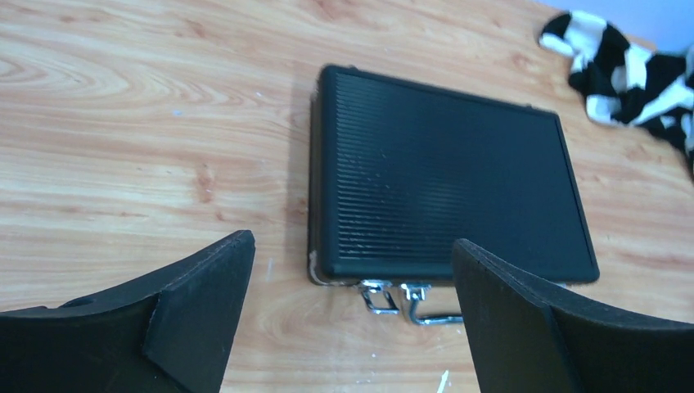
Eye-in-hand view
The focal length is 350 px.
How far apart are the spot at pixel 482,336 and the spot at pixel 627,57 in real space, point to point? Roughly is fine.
about 586 mm
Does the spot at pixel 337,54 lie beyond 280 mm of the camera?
yes
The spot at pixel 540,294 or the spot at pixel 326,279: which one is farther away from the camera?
the spot at pixel 326,279
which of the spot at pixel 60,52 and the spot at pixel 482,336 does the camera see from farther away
the spot at pixel 60,52
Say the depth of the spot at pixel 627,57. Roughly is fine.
about 505 mm
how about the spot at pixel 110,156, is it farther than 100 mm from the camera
yes
